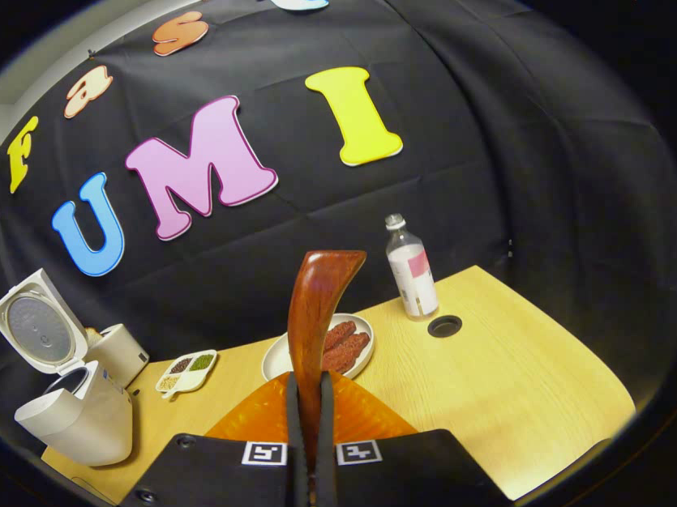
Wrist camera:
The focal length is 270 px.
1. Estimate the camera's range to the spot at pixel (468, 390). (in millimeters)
Measured from the camera, the spot at pixel (468, 390) is 228mm away.
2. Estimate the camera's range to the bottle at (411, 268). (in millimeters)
Measured from the camera, the bottle at (411, 268) is 363mm away.
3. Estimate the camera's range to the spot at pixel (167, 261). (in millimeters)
Measured from the camera, the spot at pixel (167, 261) is 569mm away.
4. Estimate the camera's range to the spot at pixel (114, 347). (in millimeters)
Measured from the camera, the spot at pixel (114, 347) is 461mm away.
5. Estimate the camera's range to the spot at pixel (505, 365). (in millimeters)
Measured from the camera, the spot at pixel (505, 365) is 234mm away.
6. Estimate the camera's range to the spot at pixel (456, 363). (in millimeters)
Measured from the camera, the spot at pixel (456, 363) is 279mm away.
